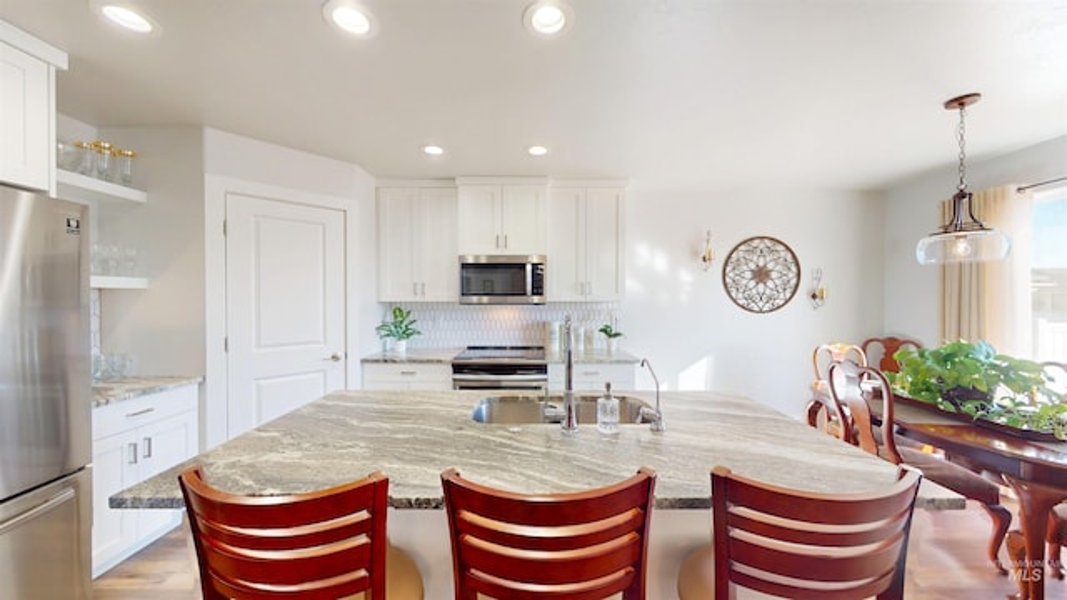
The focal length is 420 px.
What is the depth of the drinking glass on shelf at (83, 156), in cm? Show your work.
Opposite edges: (83, 141), (83, 174)
True size ≈ 17.7 cm
Size in the image = 174 - 141 = 33 px
Distance from the camera = focal length * true size / size in the image = 420 * 17.7 / 33 = 225.3 cm
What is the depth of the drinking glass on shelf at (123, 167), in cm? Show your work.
Opposite edges: (127, 149), (122, 185)
True size ≈ 20.8 cm
Size in the image = sqrt((127 - 122)^2 + (185 - 149)^2) = 36 px
Distance from the camera = focal length * true size / size in the image = 420 * 20.8 / 36 = 242.7 cm
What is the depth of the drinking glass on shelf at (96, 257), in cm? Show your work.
Opposite edges: (98, 243), (97, 275)
True size ≈ 17.9 cm
Size in the image = sqrt((98 - 97)^2 + (275 - 243)^2) = 32 px
Distance from the camera = focal length * true size / size in the image = 420 * 17.9 / 32 = 234.9 cm
